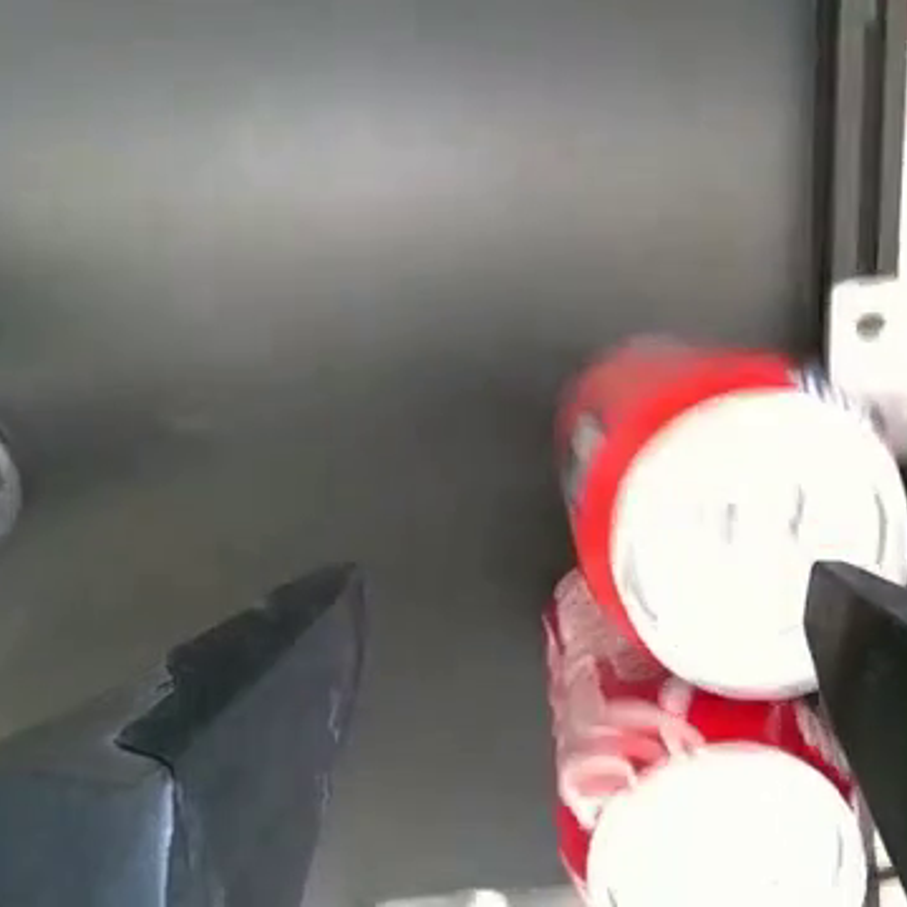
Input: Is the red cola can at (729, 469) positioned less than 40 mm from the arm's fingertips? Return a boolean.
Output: false
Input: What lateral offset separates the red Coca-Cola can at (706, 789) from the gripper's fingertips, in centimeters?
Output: 2.9 to the right
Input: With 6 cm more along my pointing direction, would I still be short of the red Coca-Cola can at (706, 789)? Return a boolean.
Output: false
